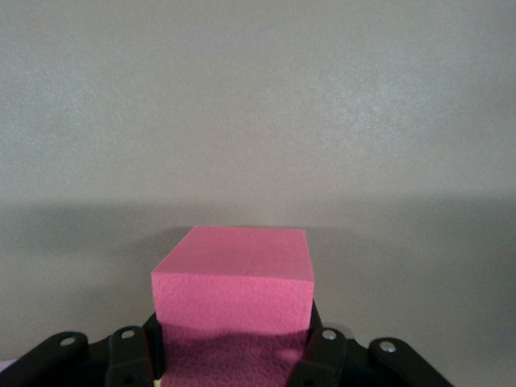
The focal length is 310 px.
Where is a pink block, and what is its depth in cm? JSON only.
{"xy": [234, 286], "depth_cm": 11.4}
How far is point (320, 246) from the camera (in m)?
0.206
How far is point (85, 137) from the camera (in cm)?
19.0
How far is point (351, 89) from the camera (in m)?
0.196
